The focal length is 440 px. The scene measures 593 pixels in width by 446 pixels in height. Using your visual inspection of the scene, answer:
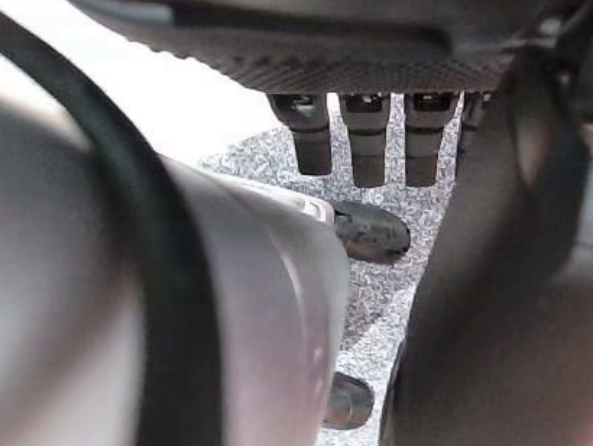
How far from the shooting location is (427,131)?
0.504 ft

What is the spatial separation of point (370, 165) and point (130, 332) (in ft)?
0.480

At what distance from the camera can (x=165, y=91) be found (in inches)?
23.81

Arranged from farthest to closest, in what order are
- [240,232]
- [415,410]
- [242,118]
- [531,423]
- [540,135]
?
[242,118] > [240,232] > [415,410] > [531,423] > [540,135]

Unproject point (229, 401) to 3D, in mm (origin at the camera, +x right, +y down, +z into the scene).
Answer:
(-12, 34, 88)

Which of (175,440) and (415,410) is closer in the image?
(175,440)

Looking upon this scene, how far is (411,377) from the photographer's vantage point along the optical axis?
9.3 cm

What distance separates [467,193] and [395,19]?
0.030m

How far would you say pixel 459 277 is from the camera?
72mm

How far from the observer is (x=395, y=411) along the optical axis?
103 mm

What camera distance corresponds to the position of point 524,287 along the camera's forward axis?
0.059 metres

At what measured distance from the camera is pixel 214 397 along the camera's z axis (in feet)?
0.251

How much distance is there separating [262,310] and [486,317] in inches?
2.04

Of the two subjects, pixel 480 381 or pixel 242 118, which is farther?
pixel 242 118

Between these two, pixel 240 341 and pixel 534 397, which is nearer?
pixel 534 397

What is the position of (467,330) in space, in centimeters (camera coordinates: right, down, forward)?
(2.9, 1.9, 7.1)

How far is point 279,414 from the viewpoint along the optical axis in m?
0.103

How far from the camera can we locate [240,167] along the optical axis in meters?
0.603

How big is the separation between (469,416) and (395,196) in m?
0.507

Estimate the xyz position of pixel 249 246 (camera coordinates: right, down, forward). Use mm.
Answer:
(-11, 6, 114)

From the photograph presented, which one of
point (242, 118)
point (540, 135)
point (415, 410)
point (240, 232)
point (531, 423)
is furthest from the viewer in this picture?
point (242, 118)

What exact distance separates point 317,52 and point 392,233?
505mm
